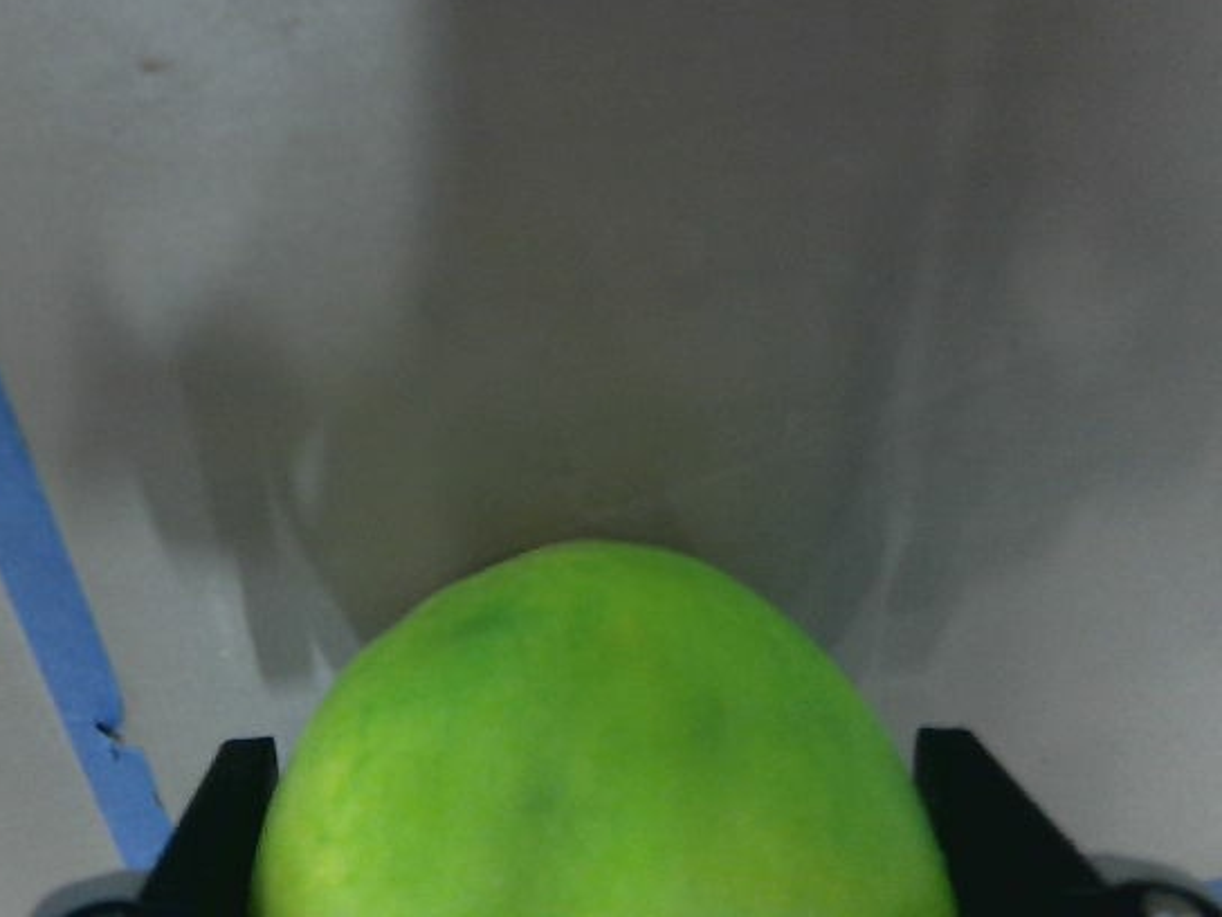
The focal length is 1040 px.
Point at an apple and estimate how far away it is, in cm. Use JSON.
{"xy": [596, 731], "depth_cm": 11.3}
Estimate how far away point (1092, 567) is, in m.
0.16
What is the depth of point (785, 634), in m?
0.14
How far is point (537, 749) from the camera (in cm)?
11.2
